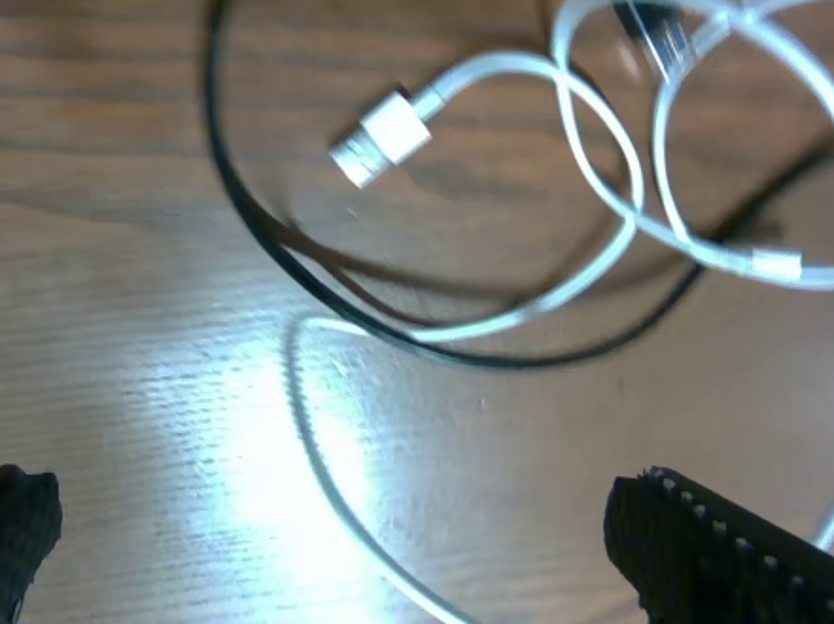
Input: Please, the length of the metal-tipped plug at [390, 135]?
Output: 2.7 centimetres.
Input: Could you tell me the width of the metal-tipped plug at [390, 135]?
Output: It's about 1.6 centimetres across.
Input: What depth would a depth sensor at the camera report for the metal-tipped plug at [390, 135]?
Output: Somewhere near 17.7 centimetres.
